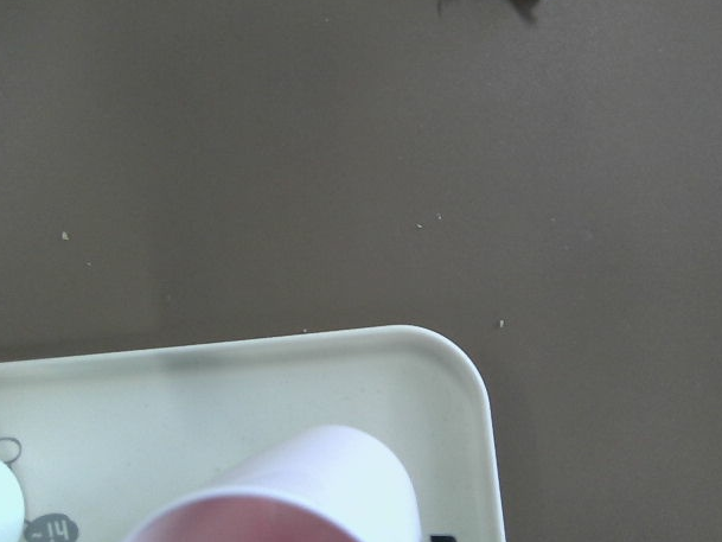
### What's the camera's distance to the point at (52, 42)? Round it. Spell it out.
Twenty-eight centimetres

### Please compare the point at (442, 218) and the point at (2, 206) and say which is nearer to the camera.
The point at (442, 218)

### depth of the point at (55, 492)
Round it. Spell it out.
Twenty-six centimetres

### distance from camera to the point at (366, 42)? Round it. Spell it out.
Twenty-five centimetres

